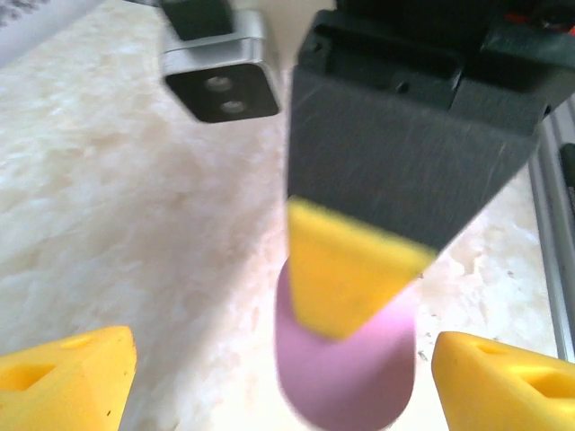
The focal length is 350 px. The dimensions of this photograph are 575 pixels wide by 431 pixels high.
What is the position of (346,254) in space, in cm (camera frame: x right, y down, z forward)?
(1.5, 0.8, 8.0)

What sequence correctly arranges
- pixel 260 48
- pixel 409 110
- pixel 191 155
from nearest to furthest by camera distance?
pixel 409 110
pixel 260 48
pixel 191 155

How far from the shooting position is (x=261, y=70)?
0.129m

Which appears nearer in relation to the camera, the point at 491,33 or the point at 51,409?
the point at 51,409

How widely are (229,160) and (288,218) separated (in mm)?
329

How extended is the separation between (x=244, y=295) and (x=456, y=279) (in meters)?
0.192

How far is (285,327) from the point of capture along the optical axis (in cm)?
10.5

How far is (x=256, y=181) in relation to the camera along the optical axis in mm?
381

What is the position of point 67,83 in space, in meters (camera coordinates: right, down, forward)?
(-0.289, -0.182, 0.473)

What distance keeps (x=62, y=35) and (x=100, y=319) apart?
0.499 metres

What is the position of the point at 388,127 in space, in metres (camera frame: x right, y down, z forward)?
(0.025, -0.021, 0.081)

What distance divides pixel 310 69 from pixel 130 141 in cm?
37.1

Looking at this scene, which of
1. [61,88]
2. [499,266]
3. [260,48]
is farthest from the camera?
[61,88]

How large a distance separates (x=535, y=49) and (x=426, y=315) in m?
0.257

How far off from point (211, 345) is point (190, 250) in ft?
0.296

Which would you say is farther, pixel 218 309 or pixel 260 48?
pixel 218 309

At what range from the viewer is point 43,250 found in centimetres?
31.7

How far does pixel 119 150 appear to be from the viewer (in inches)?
15.74

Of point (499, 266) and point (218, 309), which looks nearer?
point (218, 309)

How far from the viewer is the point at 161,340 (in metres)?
0.274

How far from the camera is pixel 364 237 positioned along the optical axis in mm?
77

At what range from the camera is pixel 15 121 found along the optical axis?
421 millimetres

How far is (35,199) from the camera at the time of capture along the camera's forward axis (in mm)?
351
